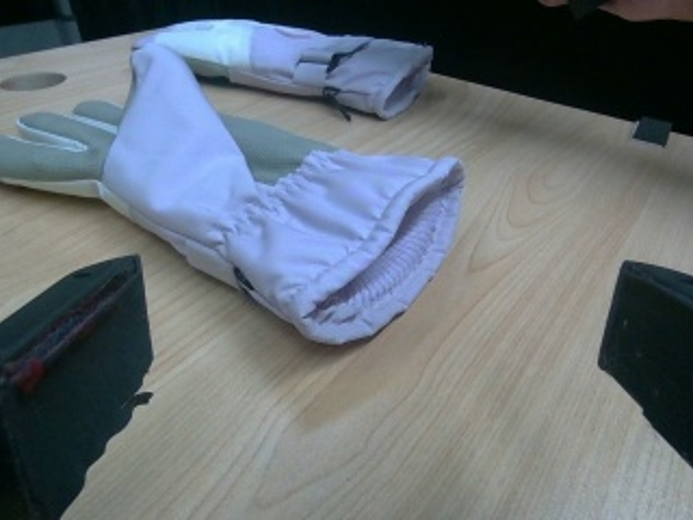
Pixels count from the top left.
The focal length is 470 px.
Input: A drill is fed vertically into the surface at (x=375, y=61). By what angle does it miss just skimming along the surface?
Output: roughly 84°
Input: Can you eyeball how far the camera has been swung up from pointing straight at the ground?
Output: roughly 52°
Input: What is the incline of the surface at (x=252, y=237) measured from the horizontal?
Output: roughly 11°
